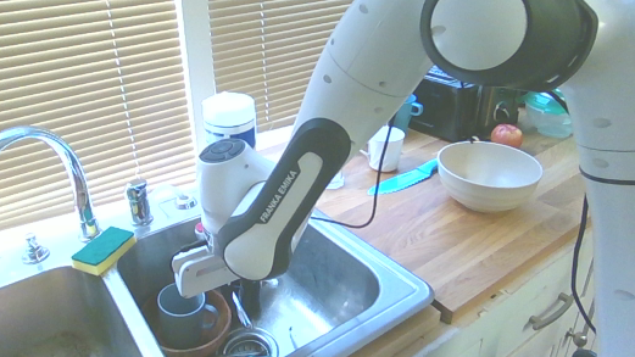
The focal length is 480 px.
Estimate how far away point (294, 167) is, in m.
0.530
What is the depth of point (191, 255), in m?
0.754
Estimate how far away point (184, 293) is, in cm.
76.4
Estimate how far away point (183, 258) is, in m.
0.750
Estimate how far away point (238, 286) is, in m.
0.825
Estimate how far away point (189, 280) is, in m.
0.757
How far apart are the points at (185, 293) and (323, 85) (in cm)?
43.1
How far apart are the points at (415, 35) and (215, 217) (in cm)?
39.2
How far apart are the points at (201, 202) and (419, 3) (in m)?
0.415
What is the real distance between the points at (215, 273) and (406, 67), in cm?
46.5
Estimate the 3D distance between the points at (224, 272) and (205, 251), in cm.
5.4
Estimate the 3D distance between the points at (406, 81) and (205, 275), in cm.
45.6
